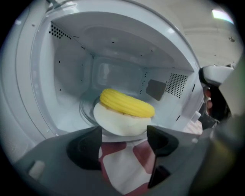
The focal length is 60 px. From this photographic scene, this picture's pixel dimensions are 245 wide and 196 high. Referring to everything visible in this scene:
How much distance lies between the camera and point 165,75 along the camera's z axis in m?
0.174

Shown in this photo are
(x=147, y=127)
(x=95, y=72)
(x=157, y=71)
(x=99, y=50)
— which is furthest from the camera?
(x=95, y=72)

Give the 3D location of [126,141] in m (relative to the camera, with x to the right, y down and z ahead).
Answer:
(0.008, 0.116, 0.132)

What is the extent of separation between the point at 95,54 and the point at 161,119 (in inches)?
14.35

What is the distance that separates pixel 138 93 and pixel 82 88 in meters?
0.294

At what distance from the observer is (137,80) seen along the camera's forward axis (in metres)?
0.335

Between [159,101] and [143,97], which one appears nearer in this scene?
[159,101]

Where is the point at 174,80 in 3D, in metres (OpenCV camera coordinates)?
(0.156, -0.054, 0.140)

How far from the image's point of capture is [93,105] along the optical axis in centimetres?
16.0

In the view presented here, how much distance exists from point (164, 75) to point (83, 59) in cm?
30.2

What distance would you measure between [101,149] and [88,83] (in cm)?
26.7

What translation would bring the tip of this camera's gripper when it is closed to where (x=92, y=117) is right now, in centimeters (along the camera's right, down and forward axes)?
(-7.9, -0.9, 1.1)

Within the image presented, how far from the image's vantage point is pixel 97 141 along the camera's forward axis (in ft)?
0.214

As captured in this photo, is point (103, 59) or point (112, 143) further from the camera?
point (103, 59)

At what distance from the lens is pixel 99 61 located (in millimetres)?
246

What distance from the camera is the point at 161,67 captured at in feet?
0.633

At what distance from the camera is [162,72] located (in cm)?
18.9

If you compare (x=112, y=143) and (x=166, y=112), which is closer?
(x=112, y=143)

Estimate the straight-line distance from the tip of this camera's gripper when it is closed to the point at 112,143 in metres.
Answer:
0.070

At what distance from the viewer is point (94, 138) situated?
0.059 metres

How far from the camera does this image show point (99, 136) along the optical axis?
71mm

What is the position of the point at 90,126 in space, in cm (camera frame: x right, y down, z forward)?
(-6.5, 5.7, 9.9)

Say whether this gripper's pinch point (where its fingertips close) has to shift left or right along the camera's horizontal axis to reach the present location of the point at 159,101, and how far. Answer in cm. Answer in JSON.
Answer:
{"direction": "right", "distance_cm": 12.5}

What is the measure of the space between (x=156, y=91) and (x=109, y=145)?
0.239 m

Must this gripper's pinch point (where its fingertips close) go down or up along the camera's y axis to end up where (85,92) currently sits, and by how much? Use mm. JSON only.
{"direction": "up", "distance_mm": 75}

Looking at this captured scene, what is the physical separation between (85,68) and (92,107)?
6.86 inches

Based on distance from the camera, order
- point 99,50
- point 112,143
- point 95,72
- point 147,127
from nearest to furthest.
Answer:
point 147,127, point 112,143, point 99,50, point 95,72
